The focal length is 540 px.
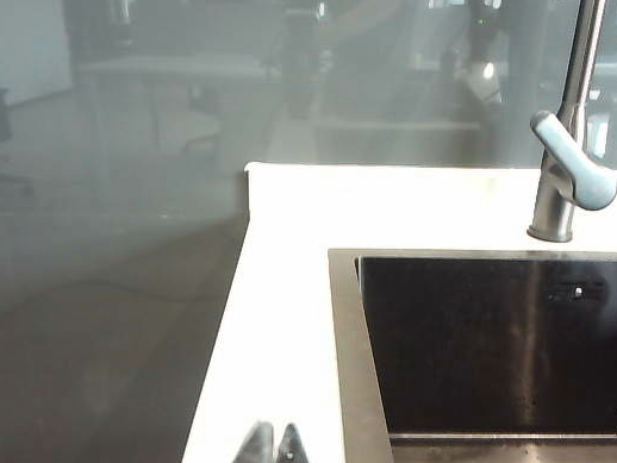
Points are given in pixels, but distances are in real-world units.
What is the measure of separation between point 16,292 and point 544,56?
2.242ft

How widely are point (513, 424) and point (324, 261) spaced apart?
10.72 inches

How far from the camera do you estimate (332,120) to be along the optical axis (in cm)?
61.4

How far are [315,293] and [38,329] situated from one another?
445 mm

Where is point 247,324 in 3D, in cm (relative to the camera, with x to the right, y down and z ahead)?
(-4.4, 6.6, 38.7)

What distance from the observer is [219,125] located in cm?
61.5

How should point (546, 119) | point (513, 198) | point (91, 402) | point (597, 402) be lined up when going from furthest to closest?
point (91, 402) → point (513, 198) → point (597, 402) → point (546, 119)

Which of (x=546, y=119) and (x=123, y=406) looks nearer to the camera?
(x=546, y=119)

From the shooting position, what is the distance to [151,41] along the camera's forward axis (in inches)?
22.93

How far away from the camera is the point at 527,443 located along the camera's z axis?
21.90 inches

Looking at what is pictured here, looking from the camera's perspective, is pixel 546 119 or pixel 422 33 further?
pixel 422 33

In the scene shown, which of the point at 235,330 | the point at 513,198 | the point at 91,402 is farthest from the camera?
the point at 91,402

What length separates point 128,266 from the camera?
0.67m

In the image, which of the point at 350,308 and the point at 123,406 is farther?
the point at 123,406

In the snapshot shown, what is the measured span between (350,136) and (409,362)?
0.26 m

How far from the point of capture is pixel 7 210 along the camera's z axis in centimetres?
64.8

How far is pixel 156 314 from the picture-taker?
697 millimetres

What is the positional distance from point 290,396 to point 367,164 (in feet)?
1.23

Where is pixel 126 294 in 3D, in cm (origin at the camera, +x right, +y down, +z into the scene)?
(-22.6, 7.9, 68.6)

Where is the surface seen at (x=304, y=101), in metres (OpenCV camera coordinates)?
(-0.005, -0.146, 0.606)

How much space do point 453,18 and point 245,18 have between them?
8.69 inches

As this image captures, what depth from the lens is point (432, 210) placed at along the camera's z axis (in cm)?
63.4

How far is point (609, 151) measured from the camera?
0.62 meters
